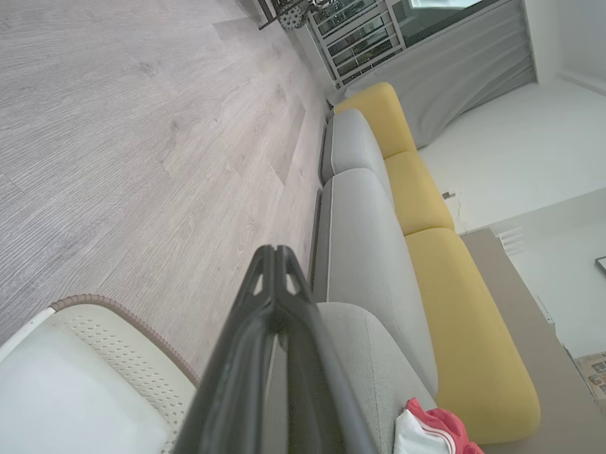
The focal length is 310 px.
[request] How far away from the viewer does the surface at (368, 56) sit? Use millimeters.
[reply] about 3491 millimeters
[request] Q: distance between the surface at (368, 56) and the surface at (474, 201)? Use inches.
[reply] about 83.6 inches
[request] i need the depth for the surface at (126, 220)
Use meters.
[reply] about 0.599 meters
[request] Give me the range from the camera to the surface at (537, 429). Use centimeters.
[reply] about 119.3 centimeters
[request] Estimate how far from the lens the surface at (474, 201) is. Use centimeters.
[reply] about 244.3 centimeters
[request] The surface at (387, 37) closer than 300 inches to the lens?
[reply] yep
